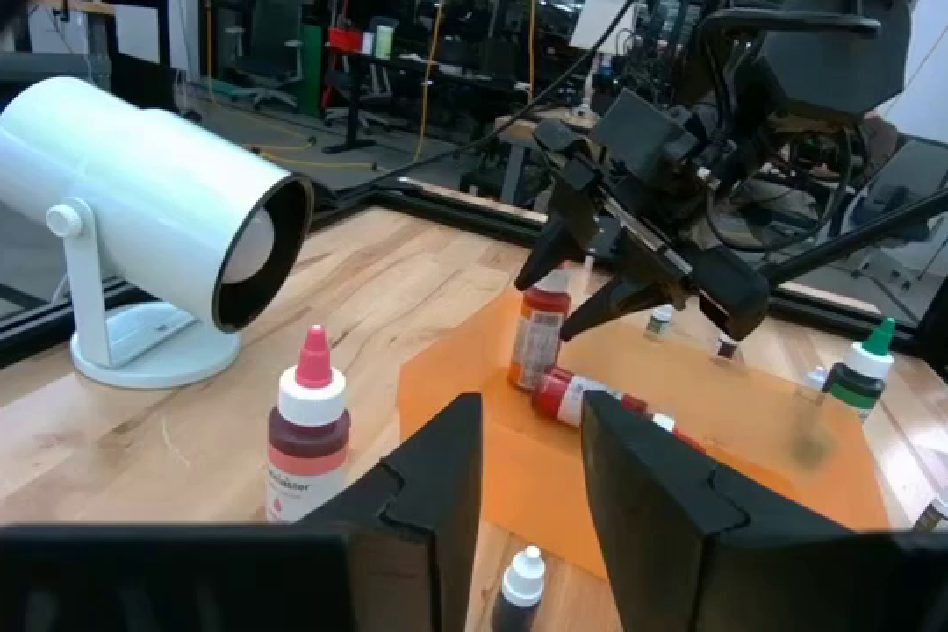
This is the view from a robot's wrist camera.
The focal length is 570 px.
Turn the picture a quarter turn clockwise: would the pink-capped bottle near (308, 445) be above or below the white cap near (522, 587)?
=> above
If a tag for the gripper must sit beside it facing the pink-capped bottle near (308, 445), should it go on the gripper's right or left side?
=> left
